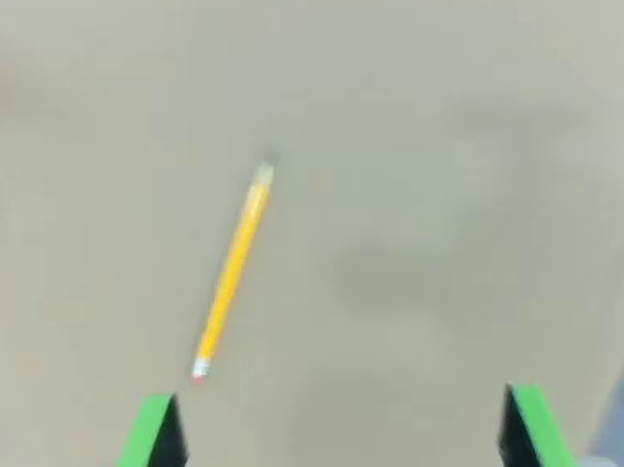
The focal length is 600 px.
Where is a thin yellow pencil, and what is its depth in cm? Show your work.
Pixel: (258, 193)
Endpoints: (195, 379), (269, 162)
Size in the image = sqrt((269 - 195)^2 + (379 - 162)^2) = 229 px
Real size ≈ 14.9 cm
Depth = focal length * real size / size in the image = 600 * 14.9 / 229 = 39.0 cm
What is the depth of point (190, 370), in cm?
38.1
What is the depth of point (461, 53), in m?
0.354
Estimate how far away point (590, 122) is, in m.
0.360
